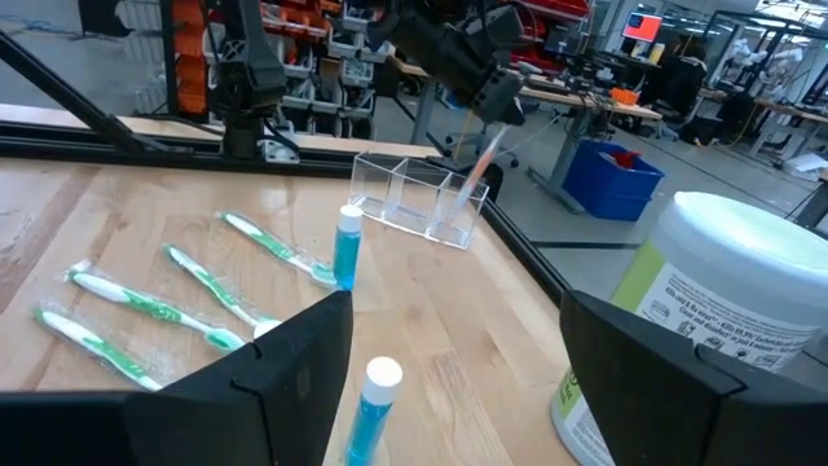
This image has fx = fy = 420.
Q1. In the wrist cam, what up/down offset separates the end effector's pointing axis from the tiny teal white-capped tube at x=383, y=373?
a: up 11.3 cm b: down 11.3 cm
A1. b

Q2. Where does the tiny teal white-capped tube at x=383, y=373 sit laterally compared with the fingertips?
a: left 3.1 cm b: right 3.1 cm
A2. a

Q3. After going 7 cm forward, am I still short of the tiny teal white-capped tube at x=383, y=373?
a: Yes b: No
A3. a

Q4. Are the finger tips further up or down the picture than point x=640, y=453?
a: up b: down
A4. a

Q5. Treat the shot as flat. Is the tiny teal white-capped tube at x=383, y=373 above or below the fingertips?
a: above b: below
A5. b

